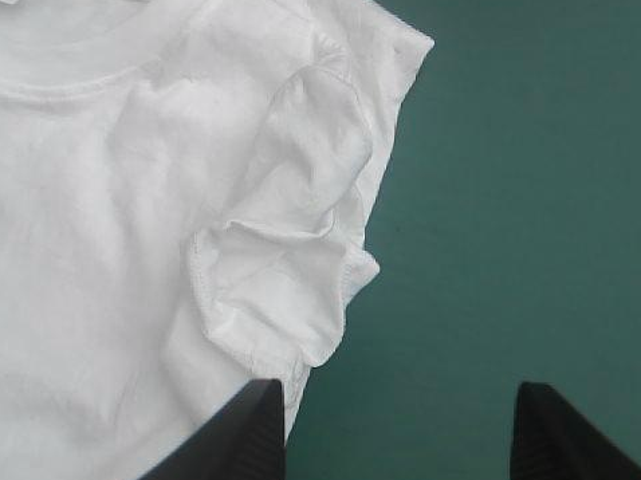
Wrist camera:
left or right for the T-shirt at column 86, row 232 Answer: left
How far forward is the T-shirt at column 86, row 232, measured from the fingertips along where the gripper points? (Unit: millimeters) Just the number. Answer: 191
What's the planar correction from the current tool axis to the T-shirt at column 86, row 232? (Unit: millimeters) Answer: left 145, then down 27
